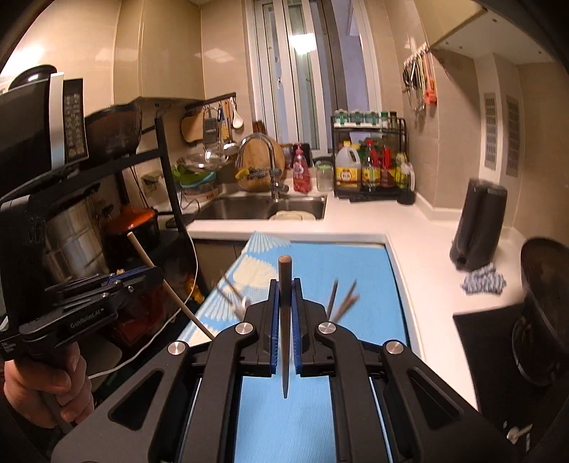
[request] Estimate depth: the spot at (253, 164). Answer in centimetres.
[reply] 117.7 centimetres
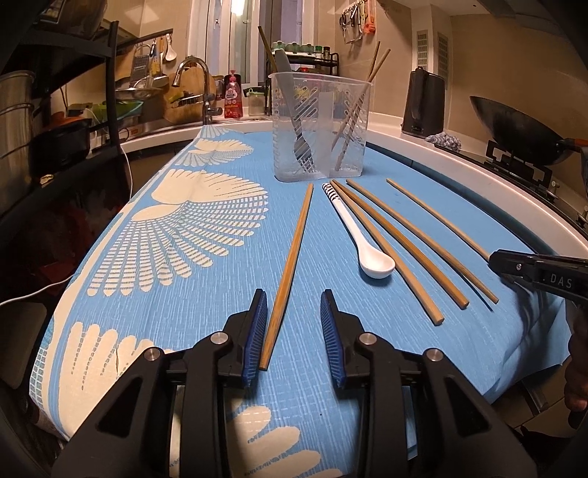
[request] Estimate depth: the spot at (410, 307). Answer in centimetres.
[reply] 12.5 centimetres
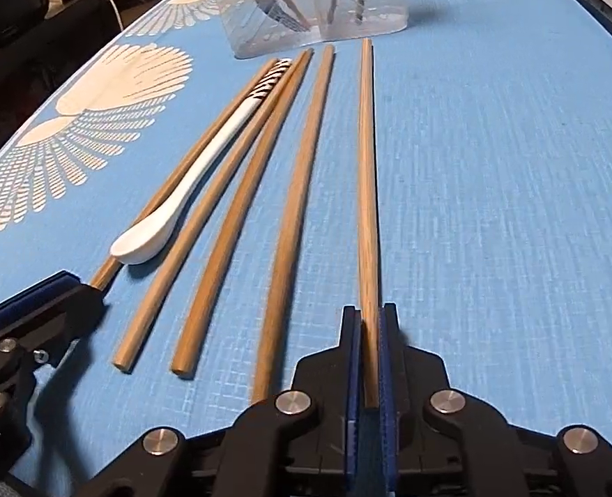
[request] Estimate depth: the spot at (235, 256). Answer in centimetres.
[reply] 16.5 centimetres
